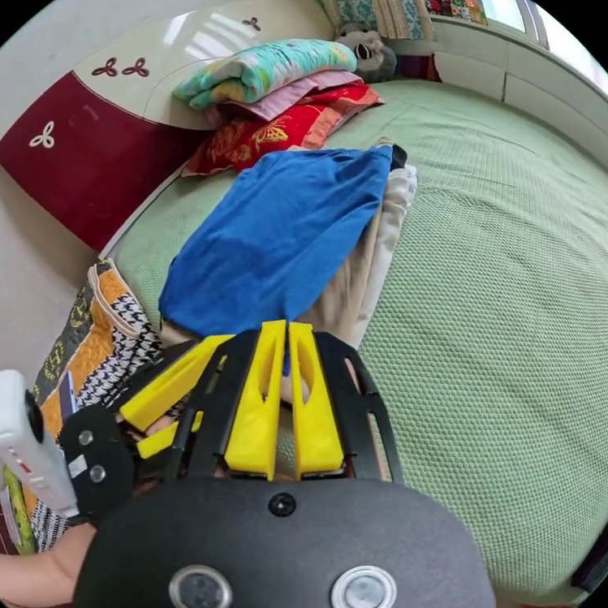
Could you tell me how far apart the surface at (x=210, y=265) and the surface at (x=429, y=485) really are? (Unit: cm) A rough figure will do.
33

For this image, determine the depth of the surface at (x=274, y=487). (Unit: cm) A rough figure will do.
4

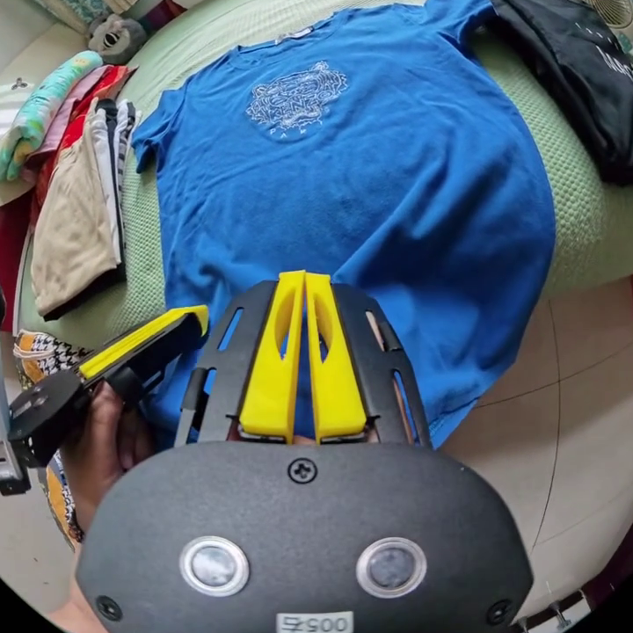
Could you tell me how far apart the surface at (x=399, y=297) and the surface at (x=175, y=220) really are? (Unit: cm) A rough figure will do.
26

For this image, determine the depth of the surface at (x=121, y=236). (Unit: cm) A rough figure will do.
27

